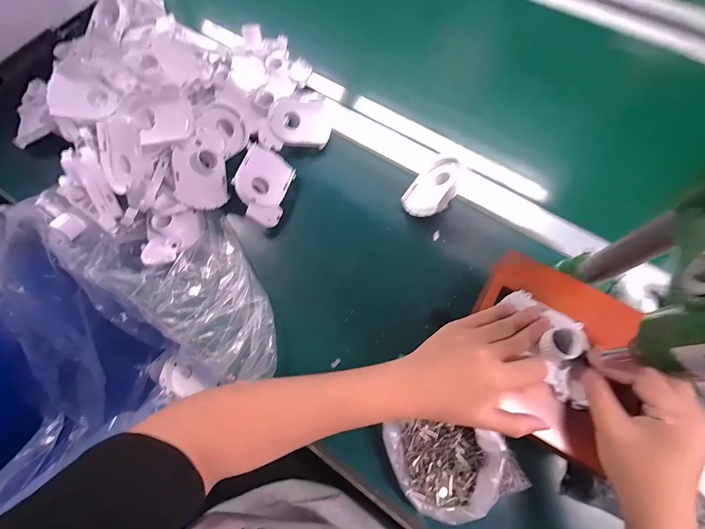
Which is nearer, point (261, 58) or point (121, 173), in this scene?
point (121, 173)

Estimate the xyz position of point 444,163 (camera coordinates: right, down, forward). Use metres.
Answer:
(0.119, -0.131, 0.429)

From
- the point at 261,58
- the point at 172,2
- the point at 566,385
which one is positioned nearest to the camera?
the point at 566,385

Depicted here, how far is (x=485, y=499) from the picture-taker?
28.4 cm

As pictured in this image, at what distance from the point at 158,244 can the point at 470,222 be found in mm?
395

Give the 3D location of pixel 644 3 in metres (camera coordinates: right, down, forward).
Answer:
(0.479, -0.427, 0.543)

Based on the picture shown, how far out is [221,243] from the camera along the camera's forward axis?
42.1cm

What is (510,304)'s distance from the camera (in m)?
0.311

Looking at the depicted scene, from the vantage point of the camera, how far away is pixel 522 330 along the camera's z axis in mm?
295

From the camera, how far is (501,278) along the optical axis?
328mm

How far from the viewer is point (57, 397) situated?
24.99 inches

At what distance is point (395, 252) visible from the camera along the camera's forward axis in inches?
16.90

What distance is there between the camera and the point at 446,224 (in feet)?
1.390

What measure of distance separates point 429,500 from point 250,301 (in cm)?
27.1

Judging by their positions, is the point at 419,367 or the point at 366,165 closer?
the point at 419,367

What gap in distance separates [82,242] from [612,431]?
22.95 inches

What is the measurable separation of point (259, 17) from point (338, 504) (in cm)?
151.9

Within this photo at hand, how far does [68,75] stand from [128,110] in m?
0.093

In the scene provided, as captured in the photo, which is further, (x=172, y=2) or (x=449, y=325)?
(x=172, y=2)

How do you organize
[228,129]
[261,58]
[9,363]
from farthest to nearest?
[9,363]
[261,58]
[228,129]

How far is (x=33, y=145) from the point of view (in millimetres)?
469

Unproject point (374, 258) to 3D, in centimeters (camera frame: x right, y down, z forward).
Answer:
(2.8, -0.8, 43.1)

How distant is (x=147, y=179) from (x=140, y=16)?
377mm
